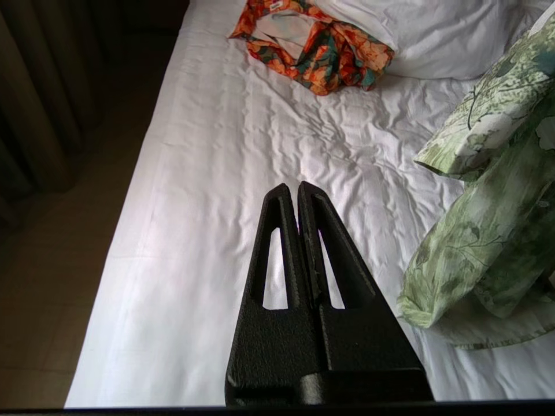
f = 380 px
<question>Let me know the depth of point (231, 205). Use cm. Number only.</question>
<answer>74.0</answer>
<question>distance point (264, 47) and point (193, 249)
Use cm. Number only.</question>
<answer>64.8</answer>
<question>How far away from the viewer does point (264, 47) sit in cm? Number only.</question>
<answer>103.6</answer>
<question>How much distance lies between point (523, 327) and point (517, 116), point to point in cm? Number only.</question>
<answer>50.2</answer>
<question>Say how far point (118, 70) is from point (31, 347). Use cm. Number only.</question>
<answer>140.6</answer>
